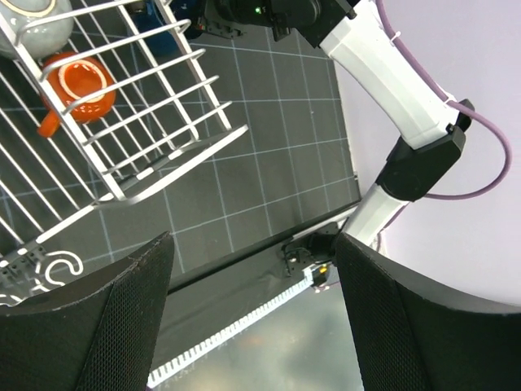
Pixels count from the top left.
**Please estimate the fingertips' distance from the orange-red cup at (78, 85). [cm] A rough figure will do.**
34

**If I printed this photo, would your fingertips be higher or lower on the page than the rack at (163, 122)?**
lower

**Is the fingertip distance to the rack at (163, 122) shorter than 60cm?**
yep

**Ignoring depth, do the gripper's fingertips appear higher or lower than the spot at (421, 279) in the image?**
higher

